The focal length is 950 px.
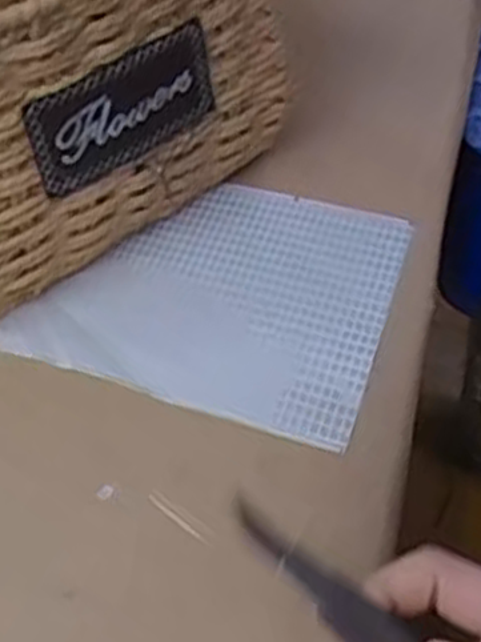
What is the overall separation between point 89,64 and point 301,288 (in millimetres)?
171

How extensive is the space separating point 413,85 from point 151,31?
0.912 feet

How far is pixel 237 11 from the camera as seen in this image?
1.563 ft

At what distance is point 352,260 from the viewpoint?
0.530 metres

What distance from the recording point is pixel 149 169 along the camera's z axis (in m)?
0.491

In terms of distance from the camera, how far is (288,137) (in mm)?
599

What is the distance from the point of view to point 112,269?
52.9 centimetres

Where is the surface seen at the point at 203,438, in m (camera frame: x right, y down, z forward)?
(-0.018, 0.056, 0.460)

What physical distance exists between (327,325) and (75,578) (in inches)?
7.04

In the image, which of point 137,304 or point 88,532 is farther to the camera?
point 137,304

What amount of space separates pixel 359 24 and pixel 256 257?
9.03 inches

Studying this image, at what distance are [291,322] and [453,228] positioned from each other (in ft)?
1.078

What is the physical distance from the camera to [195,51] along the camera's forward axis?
18.43 inches

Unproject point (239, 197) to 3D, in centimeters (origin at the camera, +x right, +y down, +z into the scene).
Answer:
(-0.1, -7.3, 55.9)

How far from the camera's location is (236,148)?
532 millimetres

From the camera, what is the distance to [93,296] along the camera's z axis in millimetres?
516

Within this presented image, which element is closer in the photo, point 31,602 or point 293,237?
point 31,602

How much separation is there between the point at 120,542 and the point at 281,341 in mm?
133

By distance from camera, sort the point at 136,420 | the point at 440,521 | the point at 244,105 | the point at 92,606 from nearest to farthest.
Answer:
the point at 92,606
the point at 136,420
the point at 244,105
the point at 440,521

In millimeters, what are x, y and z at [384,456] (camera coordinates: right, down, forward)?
(67, 62, 457)

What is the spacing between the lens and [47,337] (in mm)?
501

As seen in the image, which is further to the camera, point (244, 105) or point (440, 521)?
point (440, 521)

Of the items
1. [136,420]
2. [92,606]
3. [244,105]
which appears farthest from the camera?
[244,105]
